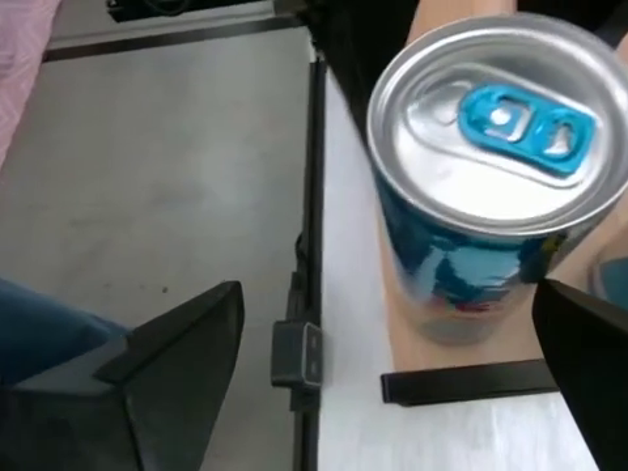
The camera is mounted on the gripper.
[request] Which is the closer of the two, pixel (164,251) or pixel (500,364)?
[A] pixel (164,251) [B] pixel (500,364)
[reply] B
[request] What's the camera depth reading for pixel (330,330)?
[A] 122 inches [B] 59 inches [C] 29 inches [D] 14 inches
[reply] D
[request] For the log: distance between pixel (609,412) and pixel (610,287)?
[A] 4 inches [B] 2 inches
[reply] A
